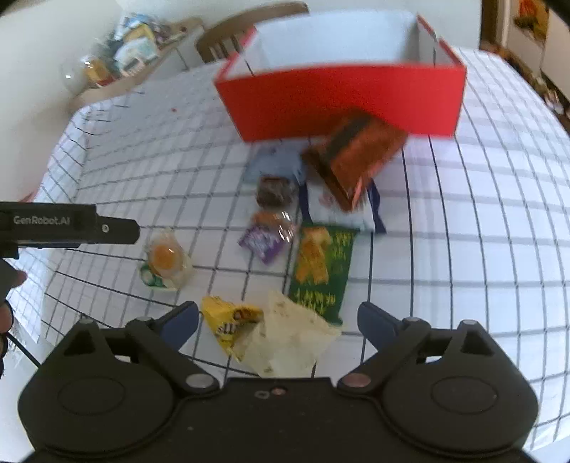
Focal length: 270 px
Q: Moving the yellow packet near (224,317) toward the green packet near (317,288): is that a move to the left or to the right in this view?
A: right
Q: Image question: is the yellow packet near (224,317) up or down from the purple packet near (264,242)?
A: down
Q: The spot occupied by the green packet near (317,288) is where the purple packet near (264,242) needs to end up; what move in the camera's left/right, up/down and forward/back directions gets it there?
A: right: 4.6 cm, down: 3.8 cm, back: 4.1 cm
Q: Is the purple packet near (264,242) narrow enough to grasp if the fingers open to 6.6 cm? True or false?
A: true
